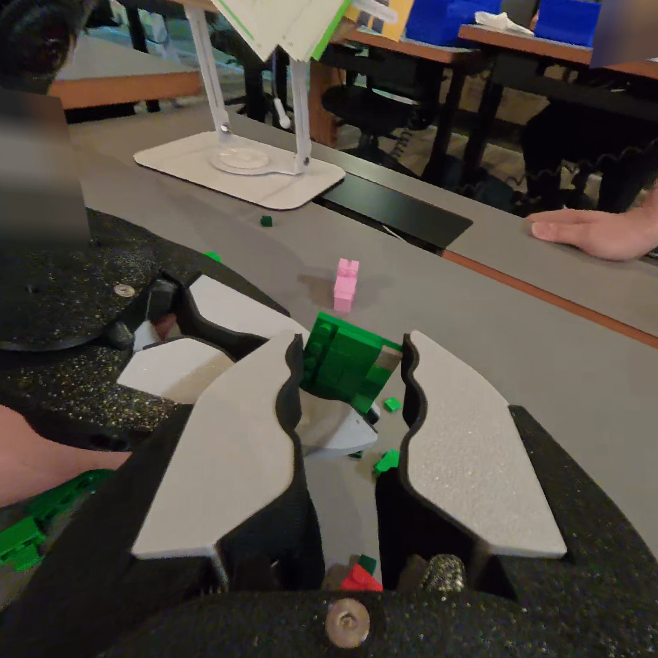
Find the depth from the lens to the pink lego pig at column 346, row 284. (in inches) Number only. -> 12.0
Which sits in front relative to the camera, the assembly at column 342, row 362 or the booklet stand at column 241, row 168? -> assembly
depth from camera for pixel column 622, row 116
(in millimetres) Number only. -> 1253
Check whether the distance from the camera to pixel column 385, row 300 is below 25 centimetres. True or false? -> False.
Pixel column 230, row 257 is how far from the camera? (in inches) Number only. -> 13.7
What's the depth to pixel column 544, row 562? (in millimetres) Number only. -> 55
